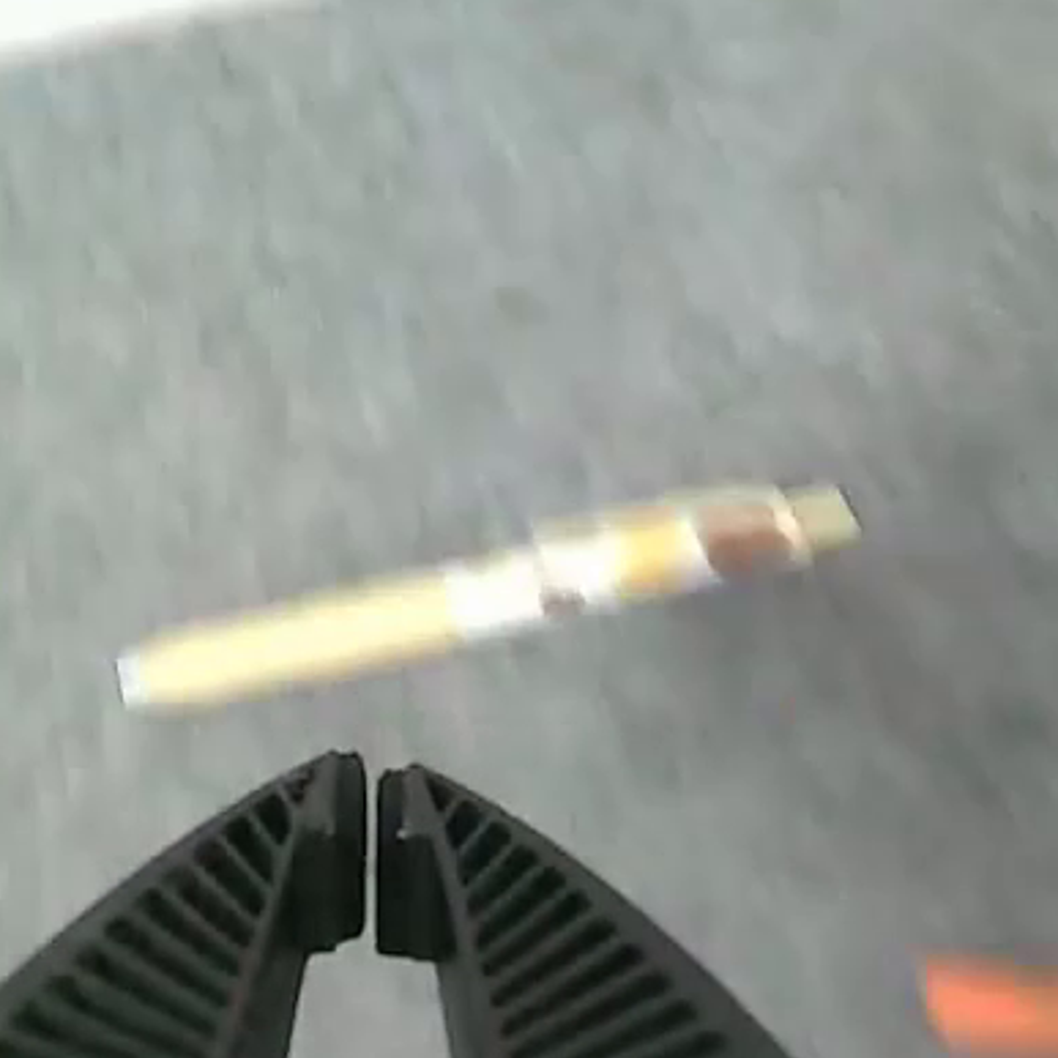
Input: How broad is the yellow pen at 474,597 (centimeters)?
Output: 1.8 centimeters
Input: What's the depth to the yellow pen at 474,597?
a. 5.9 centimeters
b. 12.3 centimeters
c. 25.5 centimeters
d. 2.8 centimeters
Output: c. 25.5 centimeters
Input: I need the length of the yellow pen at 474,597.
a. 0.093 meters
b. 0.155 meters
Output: b. 0.155 meters
